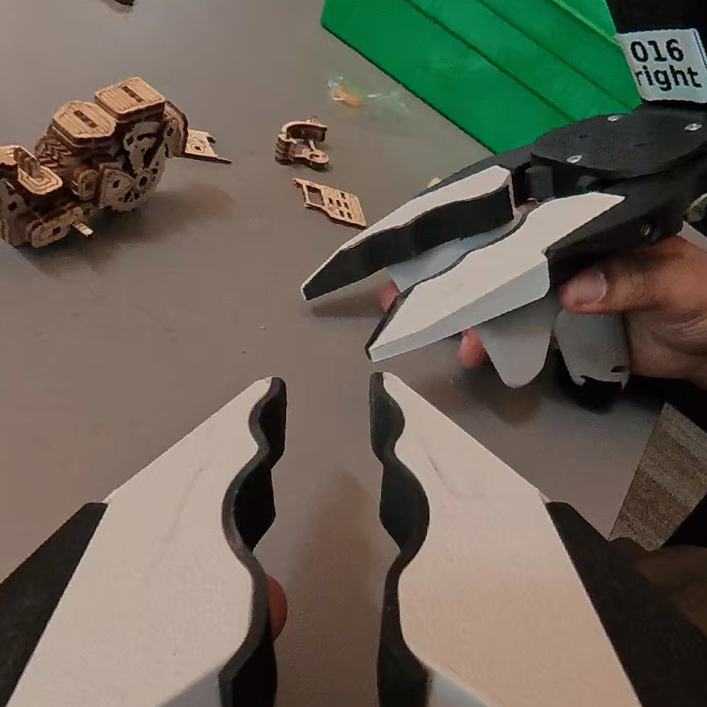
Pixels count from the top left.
In this image, is the wooden motorcycle model at <54, 165> over 0.5 meters away from the camera?

no

please estimate depth for point <526, 333>
Answer in m. Round it.

0.24

How far is point <394, 105> to the wooden motorcycle model at <54, 165> (m)? Round it.

0.32

What's the camera's distance to point <390, 515> (m)? Round it.

0.11

